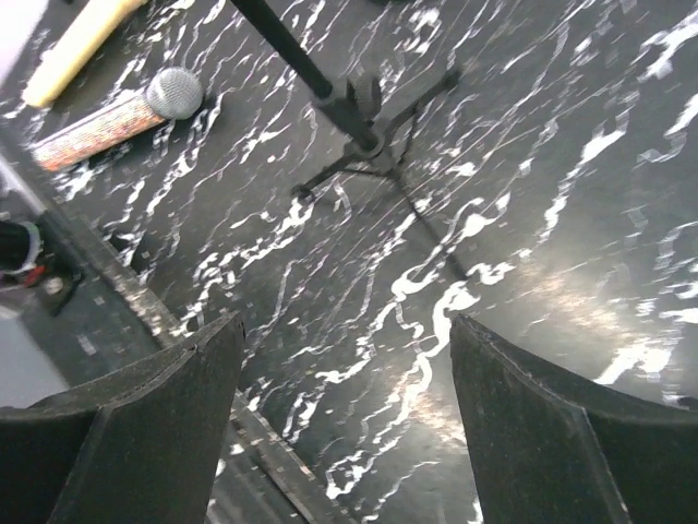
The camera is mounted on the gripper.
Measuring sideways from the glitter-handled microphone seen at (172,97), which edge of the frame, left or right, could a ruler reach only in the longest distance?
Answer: right
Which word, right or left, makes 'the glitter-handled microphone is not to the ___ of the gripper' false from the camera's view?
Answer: left
